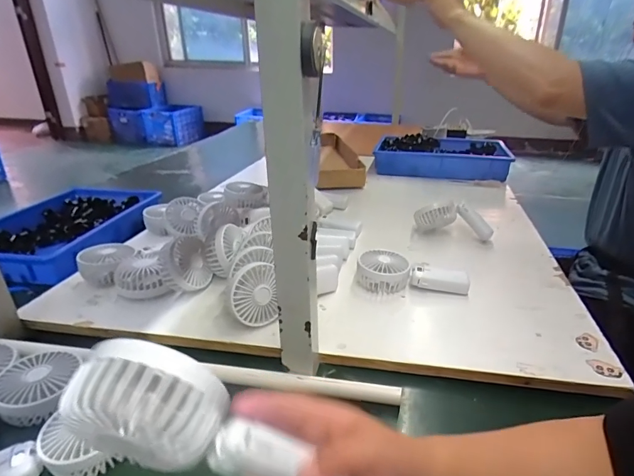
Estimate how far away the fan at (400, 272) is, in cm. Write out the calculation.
Endpoints: (355, 274), (468, 277)
Physical span: about 19.0 cm
Span in pixels = sqrt((468 - 355)^2 + (277 - 274)^2) = 113 px
Focal length: about 400 px
Depth = focal length * physical span / span in pixels = 400 * 19.0 / 113 = 67.3 cm
